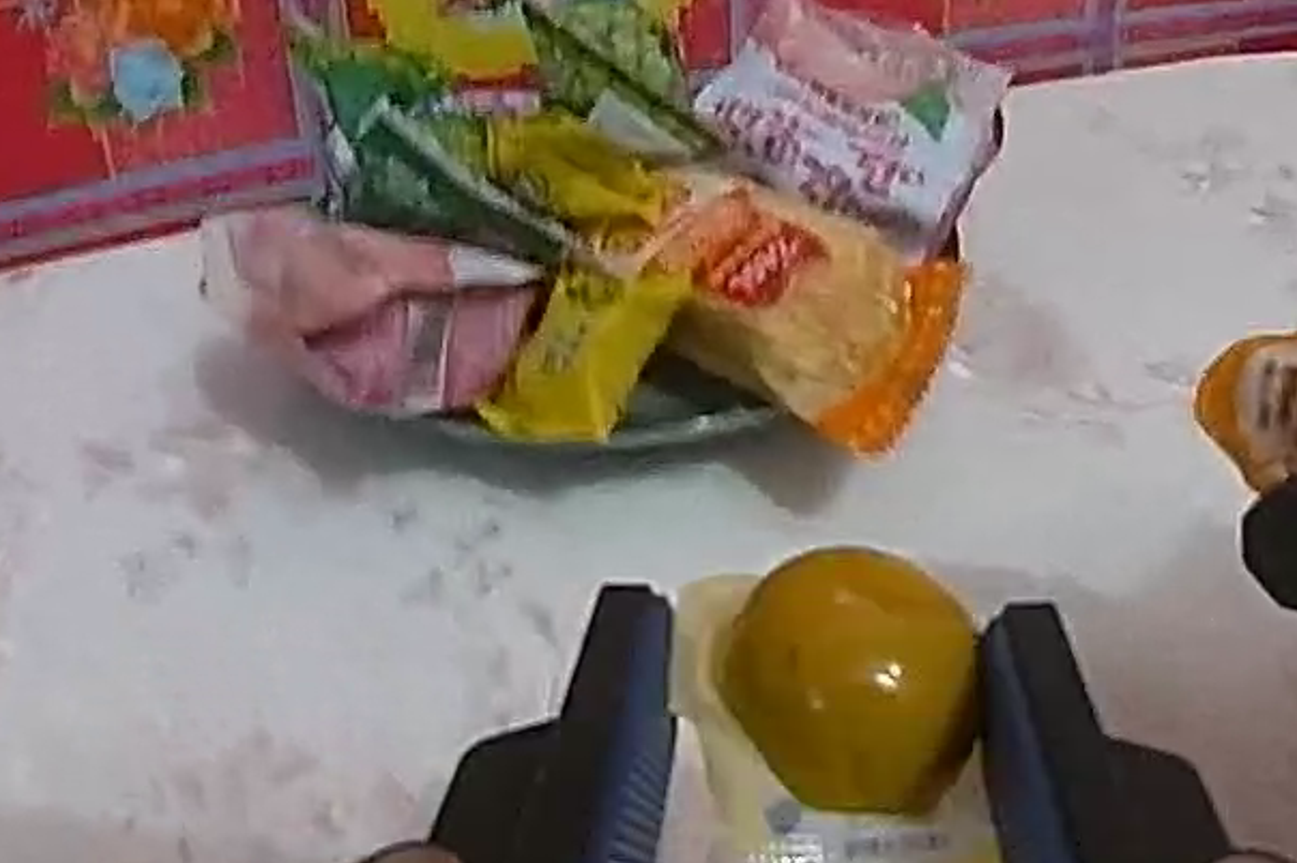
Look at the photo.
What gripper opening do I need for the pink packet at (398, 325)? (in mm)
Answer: 35
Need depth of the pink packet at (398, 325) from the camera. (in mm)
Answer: 248
